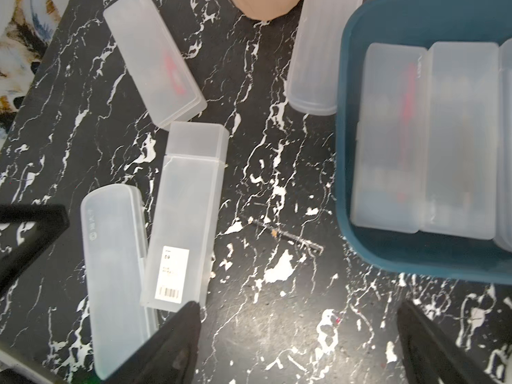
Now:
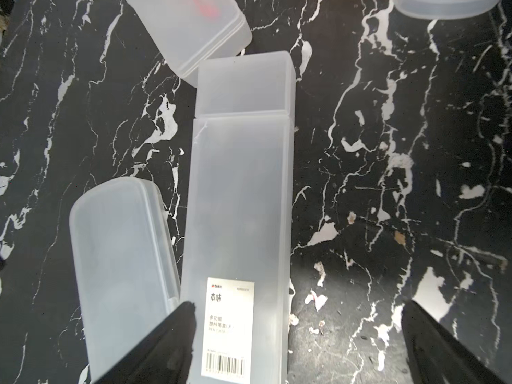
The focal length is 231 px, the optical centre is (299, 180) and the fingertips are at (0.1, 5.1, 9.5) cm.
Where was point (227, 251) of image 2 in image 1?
[177, 234]
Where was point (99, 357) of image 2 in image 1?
[95, 290]
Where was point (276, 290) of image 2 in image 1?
[200, 257]
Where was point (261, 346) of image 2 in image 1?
[188, 283]
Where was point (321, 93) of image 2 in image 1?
[242, 146]
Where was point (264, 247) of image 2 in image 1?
[198, 233]
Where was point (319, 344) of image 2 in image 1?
[224, 289]
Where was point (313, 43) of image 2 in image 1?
[242, 115]
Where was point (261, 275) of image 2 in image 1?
[194, 249]
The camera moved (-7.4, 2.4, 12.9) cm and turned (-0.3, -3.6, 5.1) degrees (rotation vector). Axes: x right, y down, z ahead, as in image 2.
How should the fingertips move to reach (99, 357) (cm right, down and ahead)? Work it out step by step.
Same point in image 1: (95, 290)
Lens distortion: small
With the camera's turn undone = (95, 290) rotated by (0.3, 3.6, -5.1) degrees = (130, 299)
Parallax in y = 299 - 357 = -58 px
Pixels from centre = 299 - 180 = 119 px
Depth = (focal length * move down - pixels from centre * move ahead) / parallax = (231 * 2.4 - 119 * 12.9) / (-58) = (554.4 - 1535.1) / (-58) = -980.7 / (-58) = 16.9 cm
Right of the camera ≈ -14.6 cm
Down from the camera ≈ 12.0 cm
From the fingertips = (right, down, depth) - fingertips = (-14.6, 12.0, 16.9) - (0.1, 5.1, 9.5) = (-14.7, 6.9, 7.4) cm
Between the fingers? no
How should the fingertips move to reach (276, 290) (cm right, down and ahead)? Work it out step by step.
Same point in image 1: (200, 257)
Lens distortion: small
With the camera's turn undone = (200, 257) rotated by (0.3, 3.6, -5.1) degrees = (224, 262)
Parallax in x = 224 - 276 = -52 px
Pixels from centre = 224 - 299 = -75 px
Depth = (focal length * move right - pixels from centre * move ahead) / parallax = (231 * (-7.4) - (-75) * 12.9) / (-52) = (-1709.4 - (-967.5)) / (-52) = -741.9 / (-52) = 14.3 cm
Right of the camera ≈ -1.4 cm
Down from the camera ≈ 6.4 cm
From the fingertips = (right, down, depth) - fingertips = (-1.4, 6.4, 14.3) - (0.1, 5.1, 9.5) = (-1.5, 1.3, 4.8) cm
Between the fingers? no
